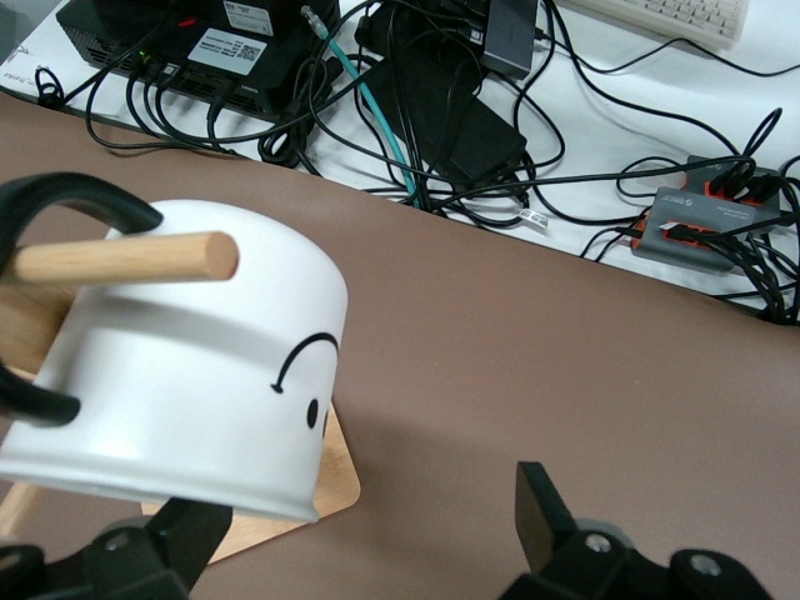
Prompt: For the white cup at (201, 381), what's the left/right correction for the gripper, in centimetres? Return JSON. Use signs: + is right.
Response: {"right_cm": -4.2}

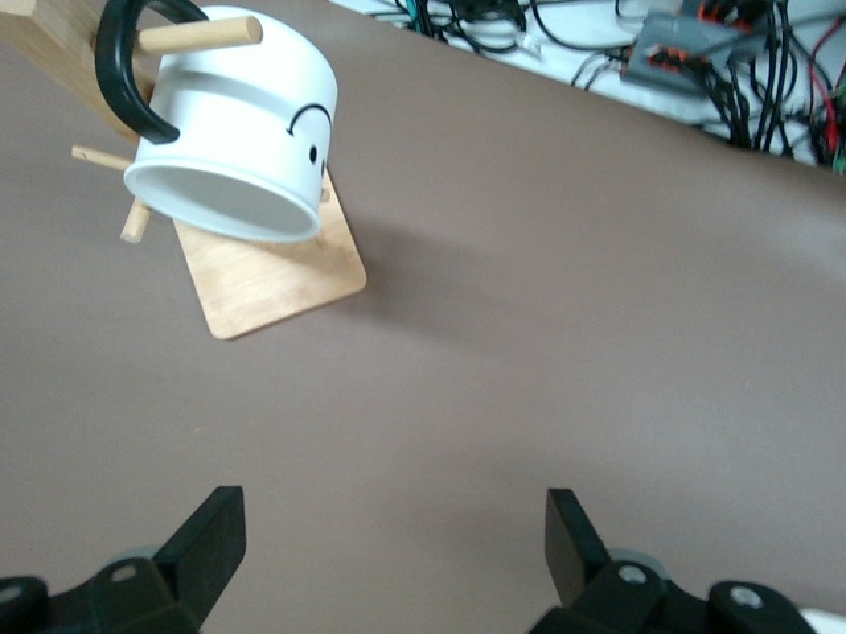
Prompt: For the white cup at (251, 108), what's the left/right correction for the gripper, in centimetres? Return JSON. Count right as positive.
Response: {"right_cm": -6.8}

